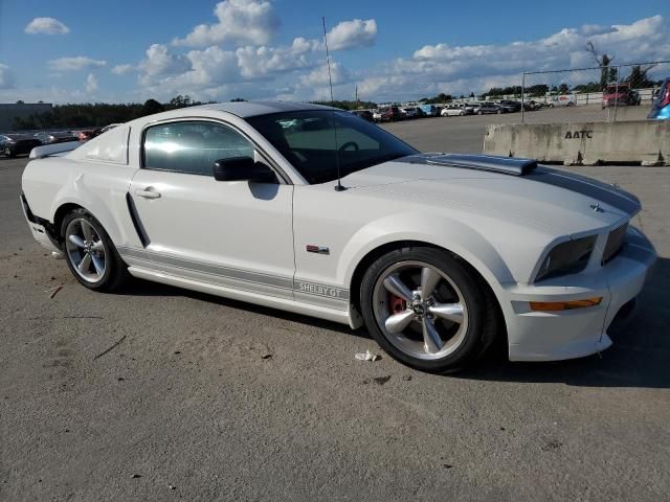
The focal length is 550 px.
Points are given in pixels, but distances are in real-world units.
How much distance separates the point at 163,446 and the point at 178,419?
0.22 m

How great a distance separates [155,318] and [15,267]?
104 inches

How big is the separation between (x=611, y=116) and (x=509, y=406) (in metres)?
22.3

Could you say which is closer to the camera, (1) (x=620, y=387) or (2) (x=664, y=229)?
(1) (x=620, y=387)

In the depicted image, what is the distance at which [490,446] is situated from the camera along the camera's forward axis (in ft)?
8.31

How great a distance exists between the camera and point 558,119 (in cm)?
2858

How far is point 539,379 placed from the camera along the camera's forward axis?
10.1 feet

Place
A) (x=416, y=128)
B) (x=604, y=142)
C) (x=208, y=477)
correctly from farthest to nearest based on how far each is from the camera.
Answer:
(x=416, y=128) > (x=604, y=142) > (x=208, y=477)

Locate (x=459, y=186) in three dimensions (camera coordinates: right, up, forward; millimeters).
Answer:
(729, 379, 3250)

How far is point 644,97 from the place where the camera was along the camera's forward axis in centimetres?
2066

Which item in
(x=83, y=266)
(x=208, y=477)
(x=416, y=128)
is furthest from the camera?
(x=416, y=128)

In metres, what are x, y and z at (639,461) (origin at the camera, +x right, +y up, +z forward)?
(1.30, -0.90, 2.36)

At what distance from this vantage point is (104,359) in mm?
3609

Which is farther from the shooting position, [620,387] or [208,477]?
[620,387]

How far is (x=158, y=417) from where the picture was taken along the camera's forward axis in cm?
289

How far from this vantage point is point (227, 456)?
2.56 metres

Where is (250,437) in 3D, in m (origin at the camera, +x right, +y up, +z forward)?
(-0.41, -0.91, 2.70)

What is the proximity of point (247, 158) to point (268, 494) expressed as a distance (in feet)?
6.65

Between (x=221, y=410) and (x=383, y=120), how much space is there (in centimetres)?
4889

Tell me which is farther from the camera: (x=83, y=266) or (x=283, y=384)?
(x=83, y=266)

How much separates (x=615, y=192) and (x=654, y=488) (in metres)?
1.96

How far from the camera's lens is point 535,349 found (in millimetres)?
2893

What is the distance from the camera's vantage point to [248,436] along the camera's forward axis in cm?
270
